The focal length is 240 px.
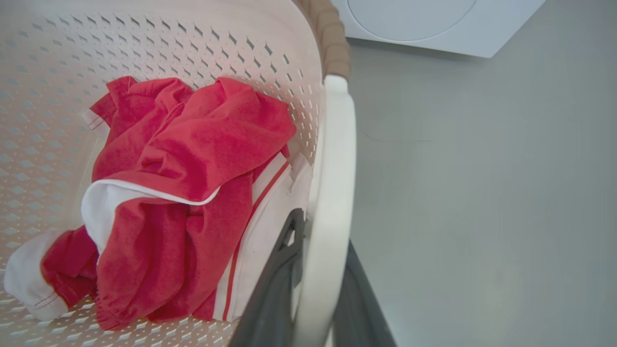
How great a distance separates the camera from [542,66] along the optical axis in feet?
0.711

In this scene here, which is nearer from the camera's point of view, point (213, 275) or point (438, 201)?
point (213, 275)

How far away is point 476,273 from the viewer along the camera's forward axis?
202 mm

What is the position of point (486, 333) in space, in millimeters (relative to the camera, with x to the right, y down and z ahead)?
(152, 136, 195)

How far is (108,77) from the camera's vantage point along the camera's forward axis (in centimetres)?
19.7

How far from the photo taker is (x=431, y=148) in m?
0.219

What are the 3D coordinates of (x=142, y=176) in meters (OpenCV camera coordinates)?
(-0.095, 0.001, 0.134)

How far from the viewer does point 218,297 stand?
0.558 feet

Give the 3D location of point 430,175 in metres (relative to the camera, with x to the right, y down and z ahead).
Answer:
(0.112, 0.001, 0.216)

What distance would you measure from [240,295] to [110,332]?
0.087 meters

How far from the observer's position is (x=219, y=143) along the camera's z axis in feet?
0.464

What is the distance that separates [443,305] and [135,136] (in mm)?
298

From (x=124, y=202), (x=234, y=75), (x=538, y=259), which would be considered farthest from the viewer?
(x=538, y=259)

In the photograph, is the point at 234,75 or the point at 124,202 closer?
the point at 124,202

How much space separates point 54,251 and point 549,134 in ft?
1.310

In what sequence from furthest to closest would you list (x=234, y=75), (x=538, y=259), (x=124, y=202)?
(x=538, y=259) > (x=234, y=75) > (x=124, y=202)

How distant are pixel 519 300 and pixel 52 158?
42.6 centimetres

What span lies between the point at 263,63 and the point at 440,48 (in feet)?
0.594

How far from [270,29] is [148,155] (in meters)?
0.103

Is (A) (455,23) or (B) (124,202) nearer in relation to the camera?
(B) (124,202)

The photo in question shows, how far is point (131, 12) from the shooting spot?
142 mm

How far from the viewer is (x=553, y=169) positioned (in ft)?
0.672

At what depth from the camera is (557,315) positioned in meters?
0.189
